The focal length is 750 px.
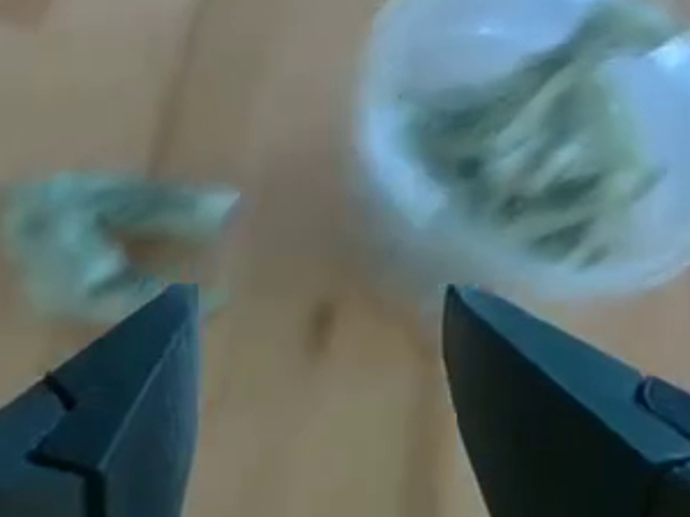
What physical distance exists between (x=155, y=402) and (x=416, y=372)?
18.6 cm

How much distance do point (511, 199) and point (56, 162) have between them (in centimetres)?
15.4

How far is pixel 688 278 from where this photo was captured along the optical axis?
11.72 inches

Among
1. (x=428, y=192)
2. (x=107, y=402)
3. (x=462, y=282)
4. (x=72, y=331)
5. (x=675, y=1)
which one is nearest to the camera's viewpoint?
(x=107, y=402)

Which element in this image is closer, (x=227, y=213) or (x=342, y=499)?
(x=342, y=499)

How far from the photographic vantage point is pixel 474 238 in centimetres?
18.5

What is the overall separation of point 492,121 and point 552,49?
36 mm

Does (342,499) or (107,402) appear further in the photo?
(342,499)

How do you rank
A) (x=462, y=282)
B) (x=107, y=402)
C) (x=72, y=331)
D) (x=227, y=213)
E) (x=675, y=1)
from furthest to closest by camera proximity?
(x=675, y=1) → (x=227, y=213) → (x=72, y=331) → (x=462, y=282) → (x=107, y=402)

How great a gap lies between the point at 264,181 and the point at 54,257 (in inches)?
3.07

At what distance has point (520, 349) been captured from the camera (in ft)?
0.284

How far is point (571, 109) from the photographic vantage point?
8.04 inches

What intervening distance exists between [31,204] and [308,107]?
0.355 feet

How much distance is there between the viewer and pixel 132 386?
0.074m

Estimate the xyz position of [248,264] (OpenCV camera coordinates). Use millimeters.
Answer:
(-34, 2, 256)

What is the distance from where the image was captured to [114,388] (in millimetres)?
73

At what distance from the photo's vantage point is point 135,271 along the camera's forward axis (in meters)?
0.242

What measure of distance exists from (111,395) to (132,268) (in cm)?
17.8

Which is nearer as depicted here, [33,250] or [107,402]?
[107,402]

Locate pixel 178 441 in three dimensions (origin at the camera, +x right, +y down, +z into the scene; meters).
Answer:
(-0.020, 0.022, 0.091)

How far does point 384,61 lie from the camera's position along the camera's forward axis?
0.199 meters

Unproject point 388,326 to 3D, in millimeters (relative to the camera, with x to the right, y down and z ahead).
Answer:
(14, 23, 261)

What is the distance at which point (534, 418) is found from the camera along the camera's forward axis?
83 mm
